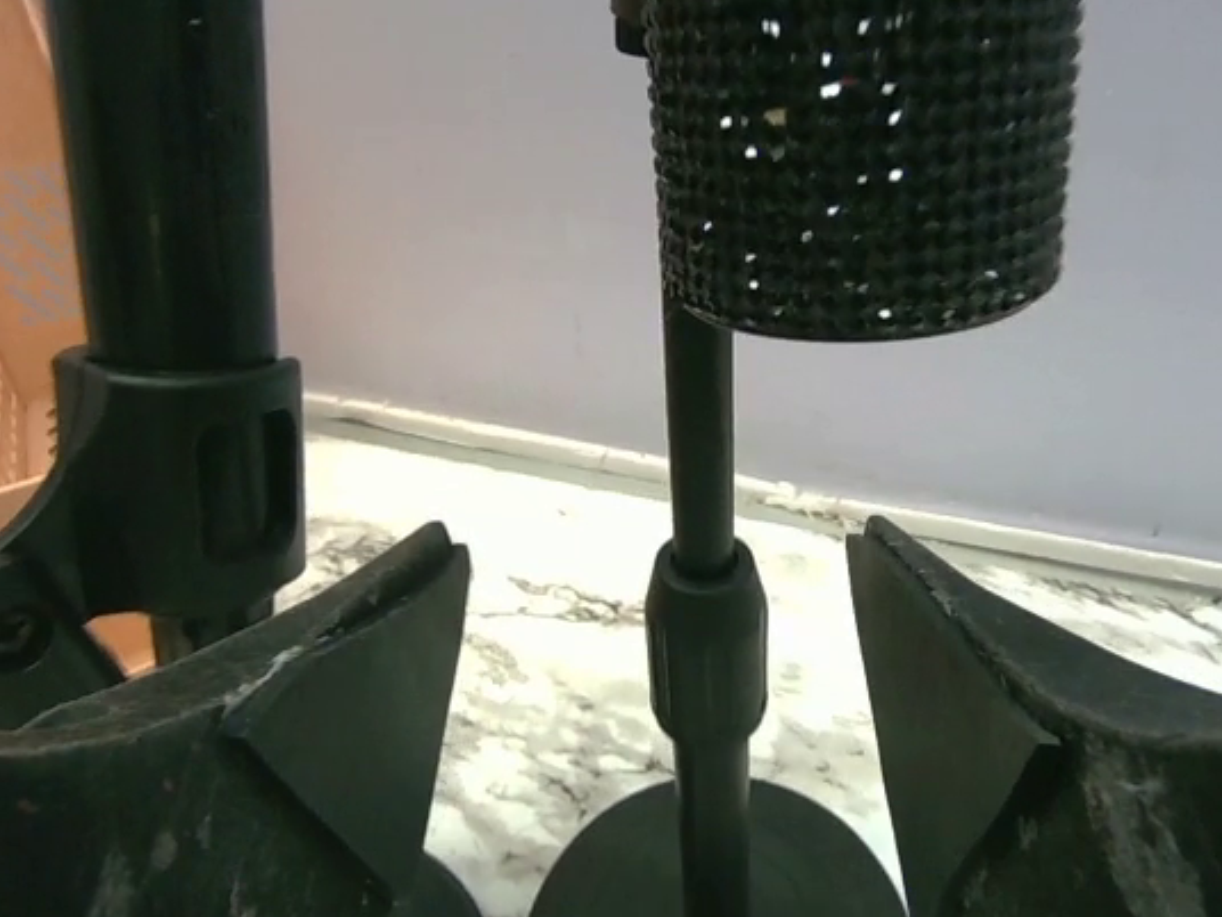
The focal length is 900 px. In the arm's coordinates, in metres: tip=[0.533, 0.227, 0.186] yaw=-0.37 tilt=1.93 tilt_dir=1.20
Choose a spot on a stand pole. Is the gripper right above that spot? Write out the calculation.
Stand pole: at (701, 646)
Going straight down, the gripper lands: below the picture
Error right in the picture ≈ 0.006 m
Error up in the picture ≈ 0.006 m
Picture right, in the arm's axes = (cos(yaw), sin(yaw)) = (cos(-0.37), sin(-0.37)) = (0.932, -0.362)
Picture up, in the arm's axes = (-sin(yaw), cos(yaw)) = (0.362, 0.932)
Move = error right · picture right + error up · picture up = 0.006 · (0.932, -0.362) + 0.006 · (0.362, 0.932) = (0.008, 0.003) m
Goal = tip + move = (0.533, 0.227) + (0.008, 0.003) = (0.541, 0.230) m
Length of the move = √(0.008² + 0.003²) = 0.009 m
Lined up (within 0.02 m)? 0.009 < 0.02, so yes
